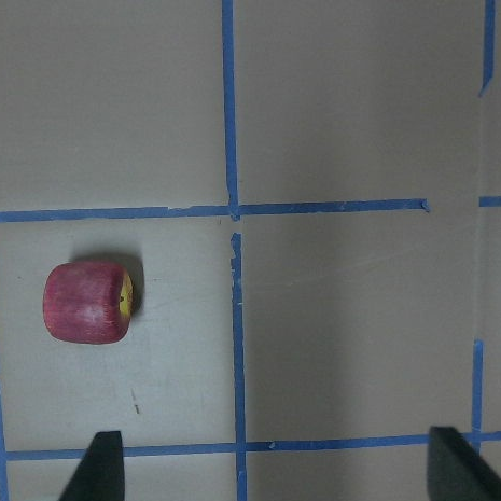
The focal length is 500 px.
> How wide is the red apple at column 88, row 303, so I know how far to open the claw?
7.7 centimetres
